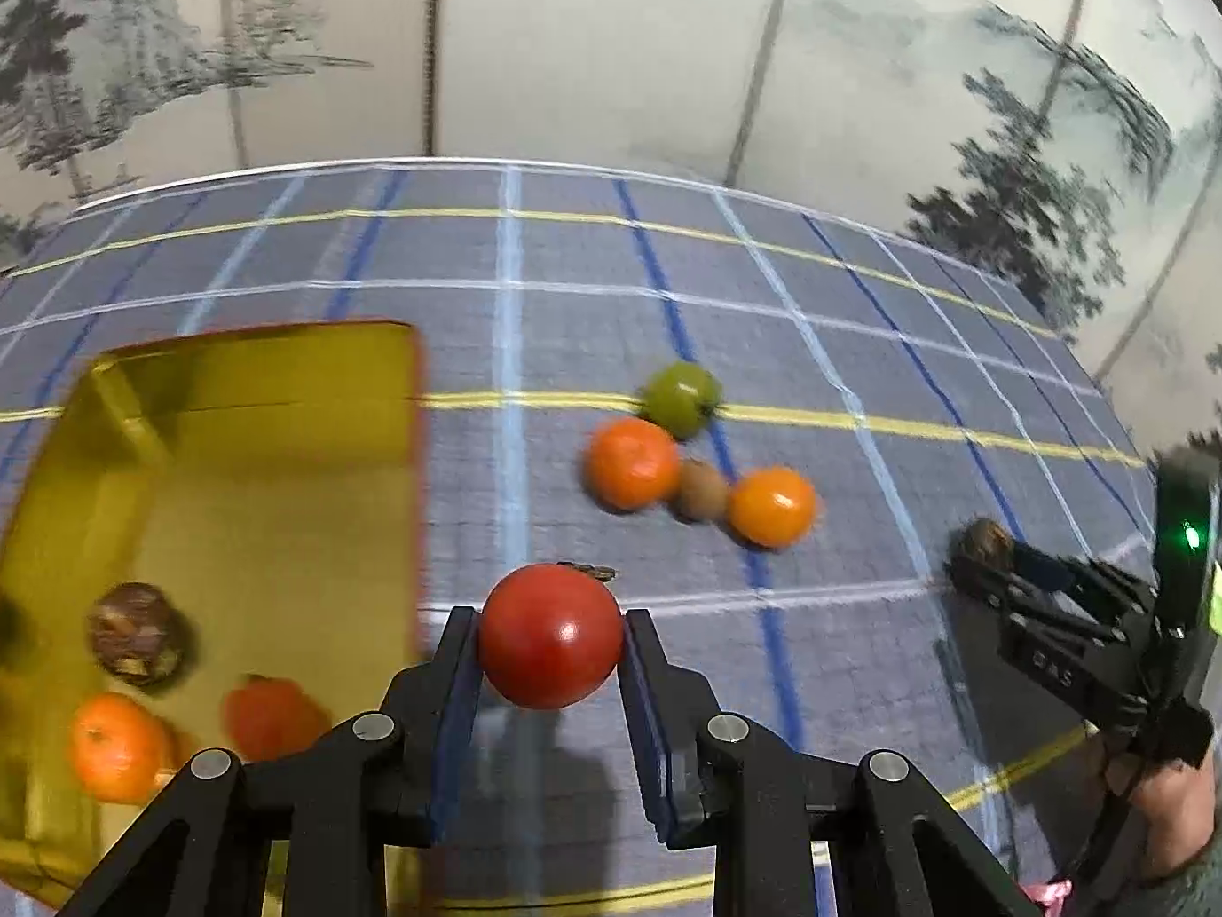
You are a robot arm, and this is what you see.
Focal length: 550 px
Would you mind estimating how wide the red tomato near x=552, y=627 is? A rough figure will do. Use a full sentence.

To grasp the red tomato near x=552, y=627, the gripper must open about 3 centimetres.

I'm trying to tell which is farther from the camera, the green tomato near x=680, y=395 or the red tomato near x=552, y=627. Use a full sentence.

Comparing how far the green tomato near x=680, y=395 and the red tomato near x=552, y=627 are from the camera, the farther is the green tomato.

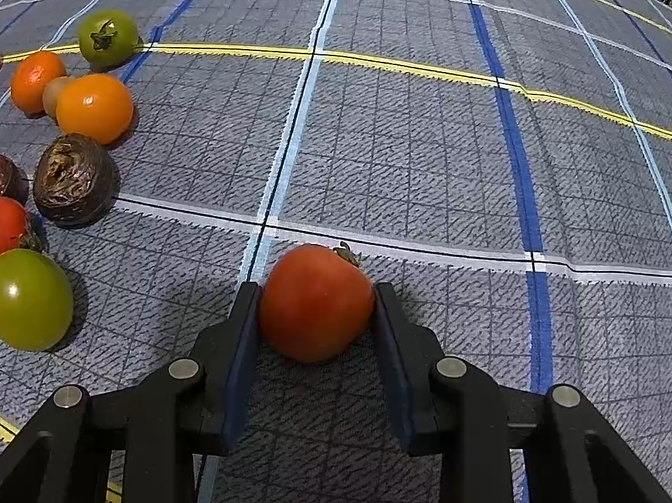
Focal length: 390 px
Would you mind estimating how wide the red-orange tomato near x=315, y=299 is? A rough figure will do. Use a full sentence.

To grasp the red-orange tomato near x=315, y=299, the gripper must open about 3 centimetres.

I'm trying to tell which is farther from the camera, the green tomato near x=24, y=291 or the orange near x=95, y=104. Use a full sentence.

Comparing how far the green tomato near x=24, y=291 and the orange near x=95, y=104 are from the camera, the farther is the orange.

